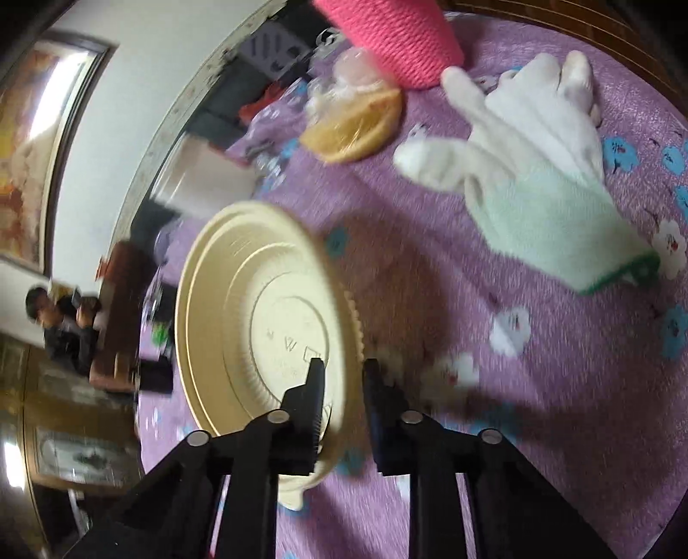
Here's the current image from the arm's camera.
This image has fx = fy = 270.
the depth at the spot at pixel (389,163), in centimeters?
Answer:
Somewhere near 15.5cm.
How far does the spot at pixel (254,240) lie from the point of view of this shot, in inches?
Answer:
5.9in or so.
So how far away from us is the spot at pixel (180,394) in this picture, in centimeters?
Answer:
Its depth is about 28.4cm.
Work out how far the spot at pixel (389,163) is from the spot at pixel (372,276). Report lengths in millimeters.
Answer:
Best guess: 78mm.
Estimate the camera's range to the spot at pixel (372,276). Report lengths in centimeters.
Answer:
It's about 14.3cm away.
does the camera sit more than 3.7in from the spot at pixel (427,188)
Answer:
yes
